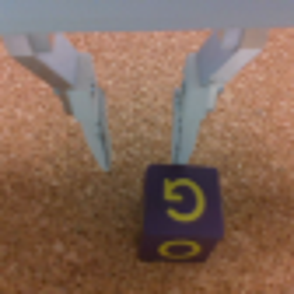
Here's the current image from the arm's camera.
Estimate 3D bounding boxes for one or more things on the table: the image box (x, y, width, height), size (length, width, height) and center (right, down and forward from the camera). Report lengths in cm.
1. purple letter cube: [140, 164, 84, 98]; [3.9, 3.8, 3.8]; [1.5, 3.3, 18.0] cm

